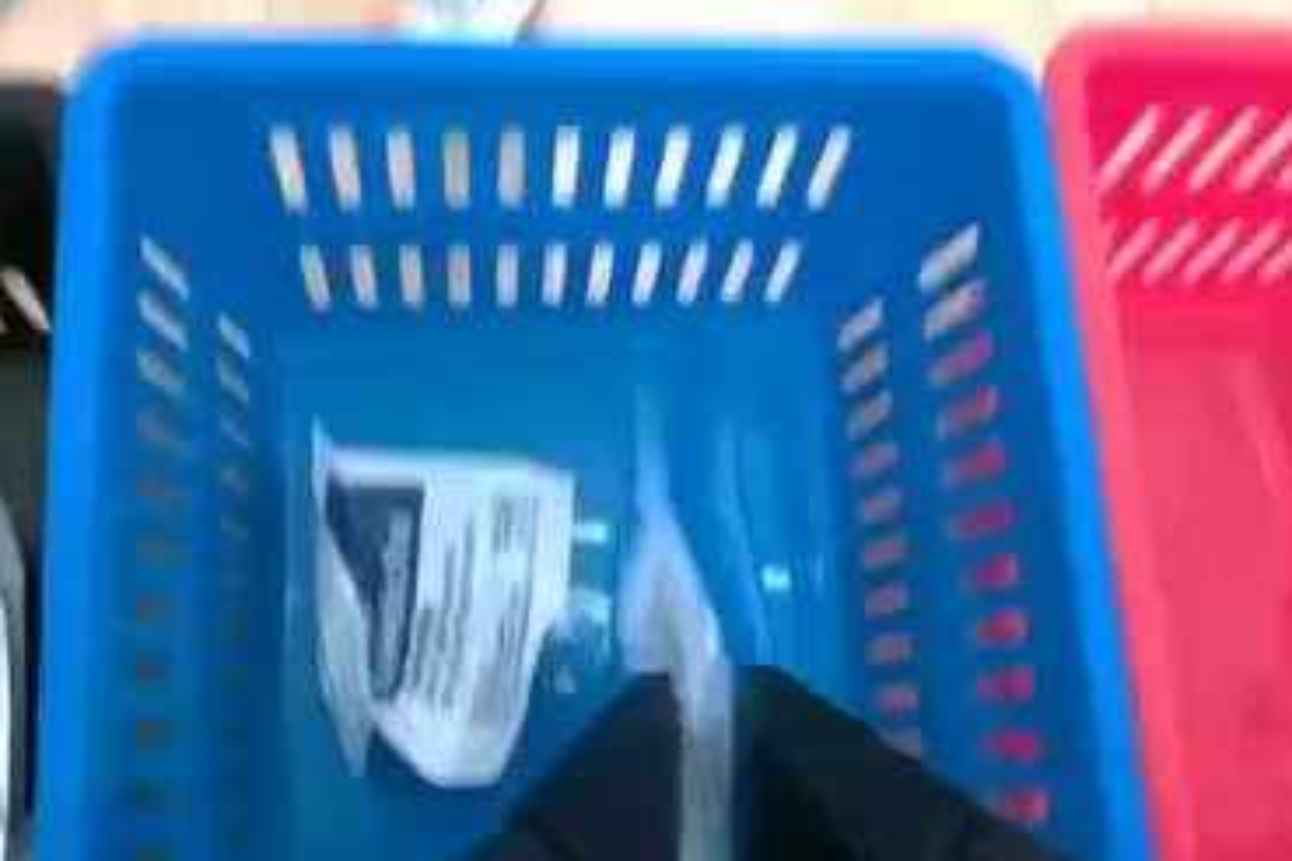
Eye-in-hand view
> If you start at the thin white packet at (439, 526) and move toward the blue bin at (425, 246) in the picture, do you go down or up?
[A] up
[B] down
[A] up
> Left or right: in which direction does the thin white packet need to move to be horizontally centred, with the camera kept still?
[A] right
[B] left
[A] right
> With the gripper camera view in mind, would the thin white packet be narrower than 80 millimeters?
[A] Yes
[B] No
[A] Yes
> which way should the blue bin at (425, 246) move sideways to be horizontally centered in the image? choose one please.
[A] left
[B] right
[B] right
